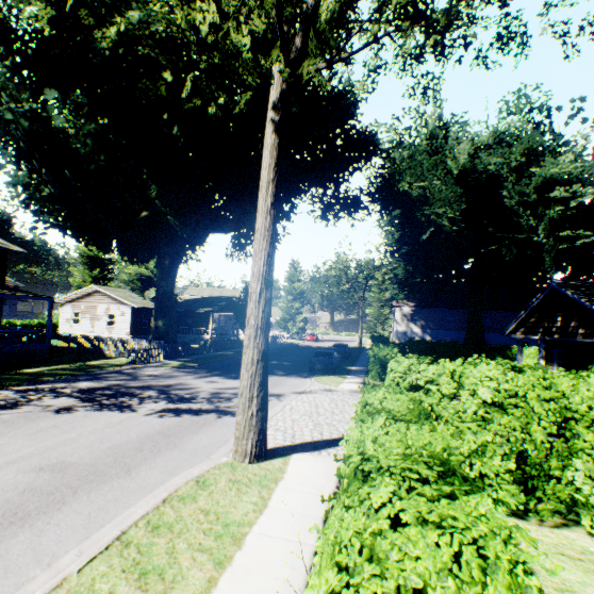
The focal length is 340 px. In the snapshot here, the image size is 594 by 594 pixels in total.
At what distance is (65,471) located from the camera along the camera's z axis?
24.6 feet

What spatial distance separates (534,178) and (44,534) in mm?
37305

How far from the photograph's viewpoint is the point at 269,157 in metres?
9.46

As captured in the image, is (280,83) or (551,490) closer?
(551,490)

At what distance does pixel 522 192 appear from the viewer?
32.2 metres

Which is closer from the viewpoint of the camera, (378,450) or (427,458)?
(427,458)

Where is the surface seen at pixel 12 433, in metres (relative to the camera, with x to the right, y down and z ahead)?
(-8.32, 3.99, 9.46)

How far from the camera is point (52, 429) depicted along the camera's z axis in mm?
10005

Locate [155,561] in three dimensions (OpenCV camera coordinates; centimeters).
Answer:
(-207, 387, 482)

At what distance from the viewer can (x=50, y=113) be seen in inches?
635

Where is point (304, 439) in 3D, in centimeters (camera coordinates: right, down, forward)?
(22, 443, 1056)

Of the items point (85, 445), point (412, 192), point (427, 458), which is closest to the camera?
point (427, 458)

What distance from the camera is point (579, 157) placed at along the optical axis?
101ft

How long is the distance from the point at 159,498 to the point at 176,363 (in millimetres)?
19511

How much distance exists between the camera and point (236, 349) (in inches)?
1530

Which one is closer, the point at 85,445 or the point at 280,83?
the point at 85,445

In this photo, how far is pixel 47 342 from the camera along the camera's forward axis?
23932mm

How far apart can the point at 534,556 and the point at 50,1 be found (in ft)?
77.8

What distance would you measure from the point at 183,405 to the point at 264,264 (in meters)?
8.13

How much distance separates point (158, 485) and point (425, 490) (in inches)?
242

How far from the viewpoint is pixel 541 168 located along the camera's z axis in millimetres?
30898

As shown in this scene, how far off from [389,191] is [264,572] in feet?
111

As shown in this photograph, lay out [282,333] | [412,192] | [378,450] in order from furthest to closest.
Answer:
[282,333], [412,192], [378,450]
